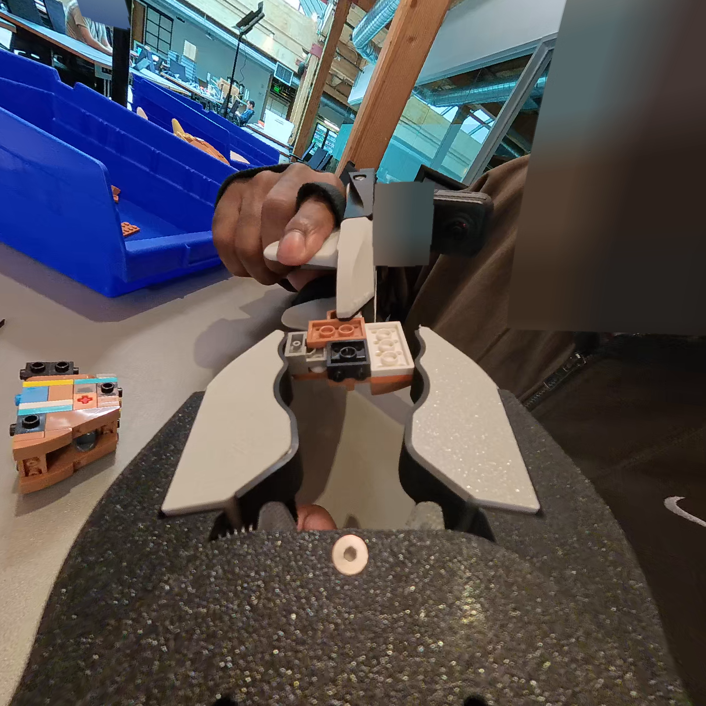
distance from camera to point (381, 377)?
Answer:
About 10.8 cm from the camera.
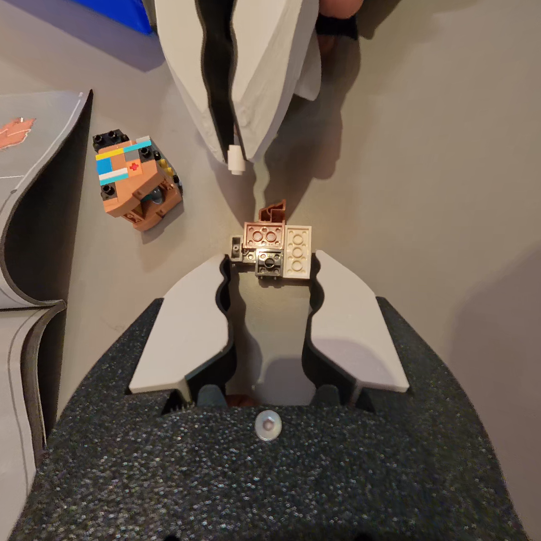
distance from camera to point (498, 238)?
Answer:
About 14.2 cm from the camera.
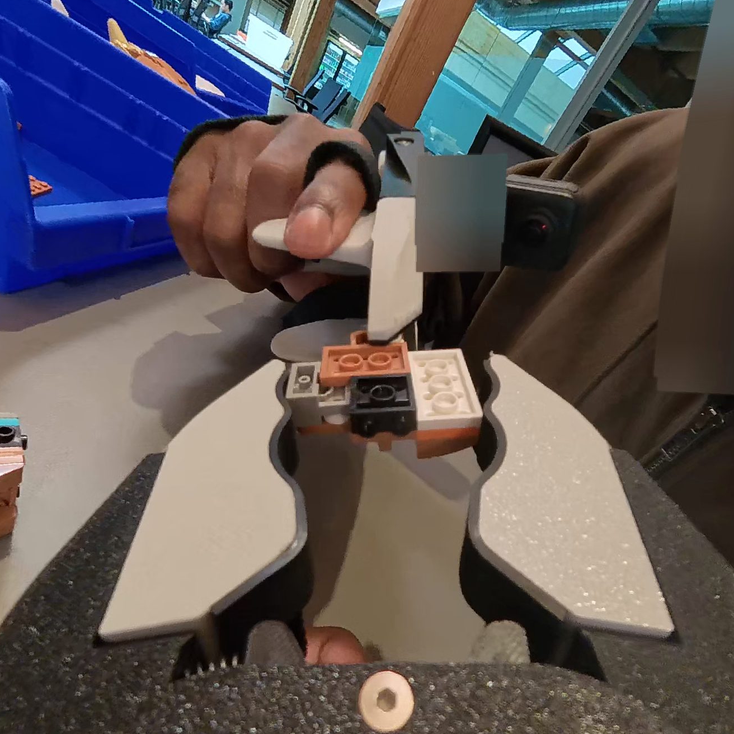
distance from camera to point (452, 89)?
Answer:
About 468.0 cm from the camera.
